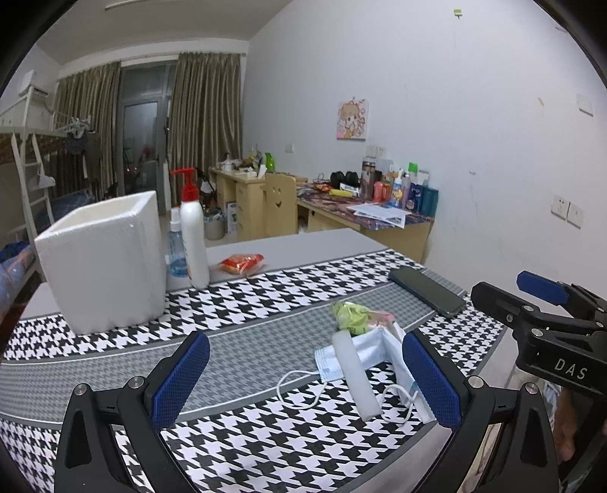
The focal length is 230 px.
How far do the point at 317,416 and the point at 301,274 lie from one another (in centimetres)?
28.3

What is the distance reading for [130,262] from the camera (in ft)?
0.76

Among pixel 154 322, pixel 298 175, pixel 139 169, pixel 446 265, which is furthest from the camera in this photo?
pixel 139 169

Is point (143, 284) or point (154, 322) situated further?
point (154, 322)

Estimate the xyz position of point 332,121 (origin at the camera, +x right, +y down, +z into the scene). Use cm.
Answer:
(21.3, -110.6, 156.8)

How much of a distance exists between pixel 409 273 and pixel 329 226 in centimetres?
57.0

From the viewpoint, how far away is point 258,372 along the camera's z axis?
0.24 m

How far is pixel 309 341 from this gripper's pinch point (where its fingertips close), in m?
0.17

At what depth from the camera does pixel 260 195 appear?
1.83 m

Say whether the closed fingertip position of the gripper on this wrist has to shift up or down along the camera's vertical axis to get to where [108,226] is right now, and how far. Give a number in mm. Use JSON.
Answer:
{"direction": "up", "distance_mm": 78}

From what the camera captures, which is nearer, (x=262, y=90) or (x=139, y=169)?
(x=262, y=90)

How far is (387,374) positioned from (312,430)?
0.12 metres

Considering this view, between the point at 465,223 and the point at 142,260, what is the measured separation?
122.4cm

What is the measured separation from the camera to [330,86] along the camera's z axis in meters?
1.46

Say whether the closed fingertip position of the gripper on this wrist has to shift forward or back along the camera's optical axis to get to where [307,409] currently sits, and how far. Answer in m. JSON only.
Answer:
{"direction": "forward", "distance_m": 0.071}

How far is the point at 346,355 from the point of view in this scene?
0.24 metres

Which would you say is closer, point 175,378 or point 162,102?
point 175,378

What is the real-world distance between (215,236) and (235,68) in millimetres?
2870

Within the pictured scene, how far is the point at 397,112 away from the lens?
42.75 inches

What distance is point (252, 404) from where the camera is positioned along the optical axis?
20.1 cm

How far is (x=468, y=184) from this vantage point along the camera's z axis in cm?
87.5

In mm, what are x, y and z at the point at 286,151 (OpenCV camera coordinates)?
(-186, -1157, 2209)

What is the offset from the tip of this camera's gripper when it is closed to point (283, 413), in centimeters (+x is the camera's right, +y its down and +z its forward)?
(-2.1, 11.1, 6.4)

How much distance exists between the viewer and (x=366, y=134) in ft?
4.36

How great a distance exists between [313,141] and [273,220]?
37.58 inches

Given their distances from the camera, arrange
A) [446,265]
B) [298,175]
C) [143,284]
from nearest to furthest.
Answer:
[143,284]
[446,265]
[298,175]

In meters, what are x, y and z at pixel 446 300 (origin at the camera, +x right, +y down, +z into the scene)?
(0.257, 0.067, 0.366)
